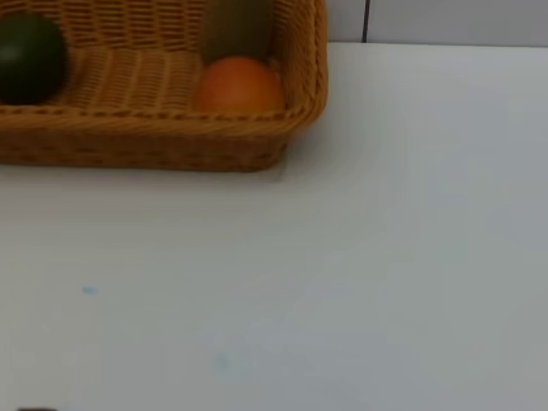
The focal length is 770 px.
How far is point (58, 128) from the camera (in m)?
0.51
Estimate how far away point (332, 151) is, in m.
0.59
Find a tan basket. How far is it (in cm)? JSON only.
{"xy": [121, 114], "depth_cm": 52.0}
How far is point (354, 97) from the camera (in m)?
0.64
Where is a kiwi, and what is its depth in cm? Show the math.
Pixel: (239, 17)
Endpoints: (204, 19), (273, 19)
Span in the image = 273 - 204 = 69 px
Actual span ≈ 5.4 cm
Depth = focal length * actual span / span in the image = 770 * 5.4 / 69 = 60.3 cm
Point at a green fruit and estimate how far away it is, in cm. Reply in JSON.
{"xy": [22, 55], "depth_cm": 56.8}
